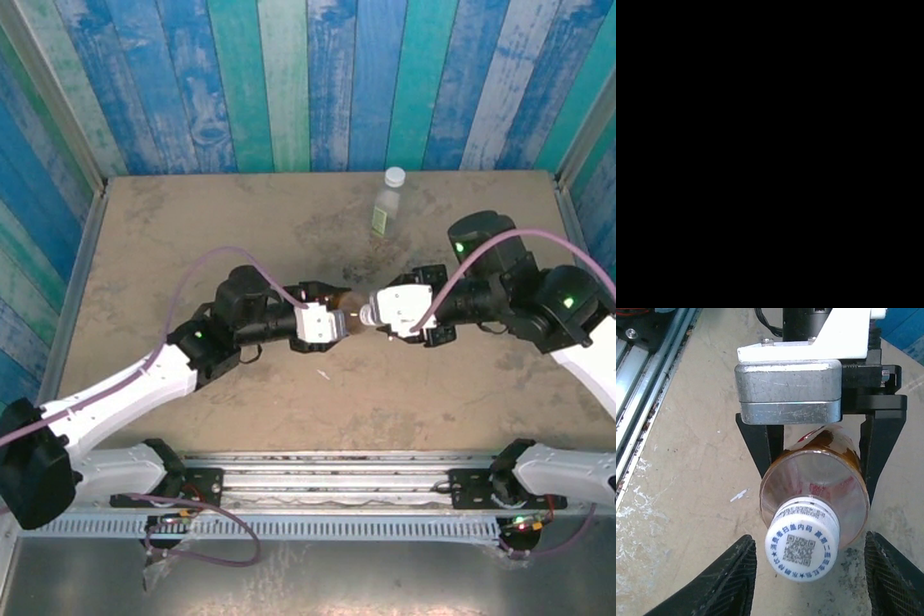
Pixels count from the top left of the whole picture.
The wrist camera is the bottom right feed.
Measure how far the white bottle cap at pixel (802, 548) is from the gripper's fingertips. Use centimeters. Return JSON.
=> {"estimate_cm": 0.5}
